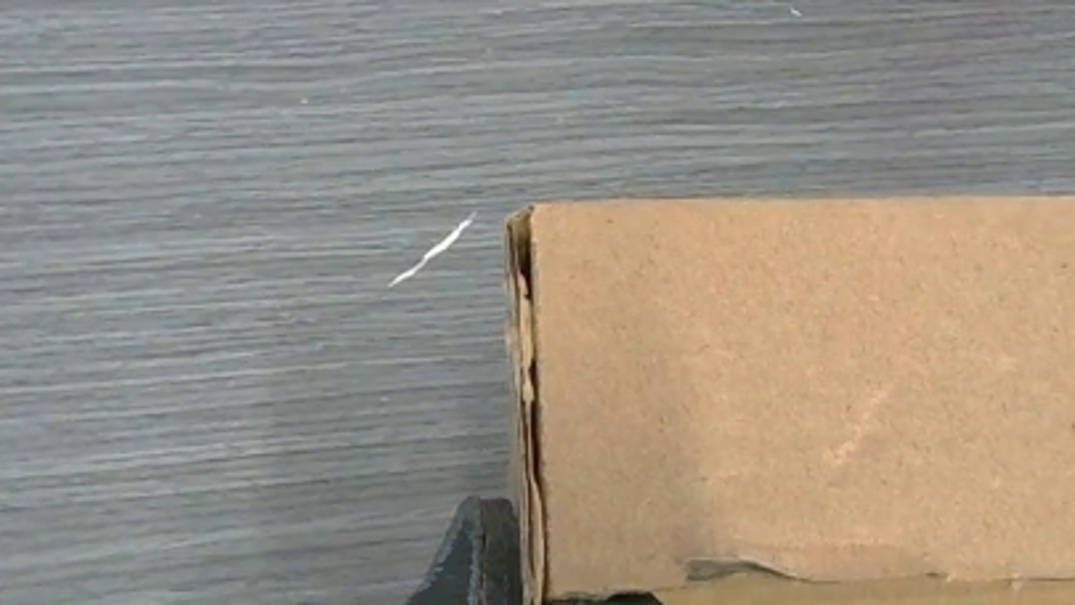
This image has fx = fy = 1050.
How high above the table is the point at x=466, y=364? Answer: Around 0.0 inches
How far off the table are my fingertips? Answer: Around 2.4 inches
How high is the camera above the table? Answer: Around 8.1 inches
